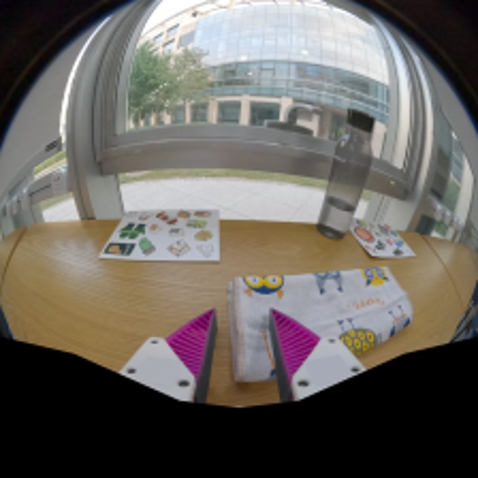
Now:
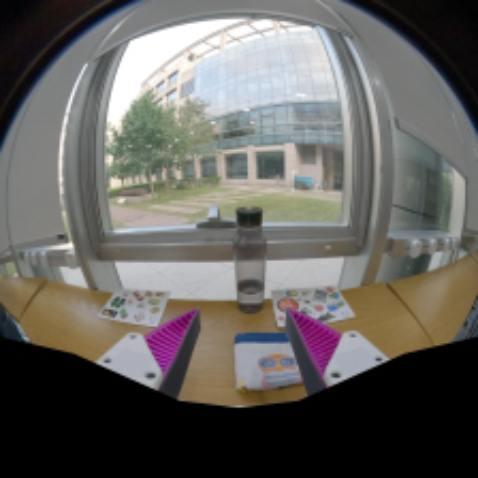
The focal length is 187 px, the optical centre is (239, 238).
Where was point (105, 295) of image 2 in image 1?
[108, 224]
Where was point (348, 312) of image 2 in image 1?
[409, 251]
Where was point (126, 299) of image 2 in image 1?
[147, 224]
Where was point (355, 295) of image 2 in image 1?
[407, 237]
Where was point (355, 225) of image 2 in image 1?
[408, 171]
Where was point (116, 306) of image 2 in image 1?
[130, 236]
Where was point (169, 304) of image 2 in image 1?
[222, 226]
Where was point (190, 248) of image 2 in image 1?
[259, 149]
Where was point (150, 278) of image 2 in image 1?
hidden
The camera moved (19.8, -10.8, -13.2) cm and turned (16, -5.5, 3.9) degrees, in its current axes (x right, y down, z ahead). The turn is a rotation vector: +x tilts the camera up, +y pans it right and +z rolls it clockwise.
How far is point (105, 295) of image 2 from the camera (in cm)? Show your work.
Match in image 1: (108, 224)
Lens distortion: too large to triangulate
Depth by eye ≈ 47.4 cm
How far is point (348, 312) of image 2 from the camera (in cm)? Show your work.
Match in image 1: (409, 251)
Lens distortion: too large to triangulate
Depth by eye ≈ 39.6 cm
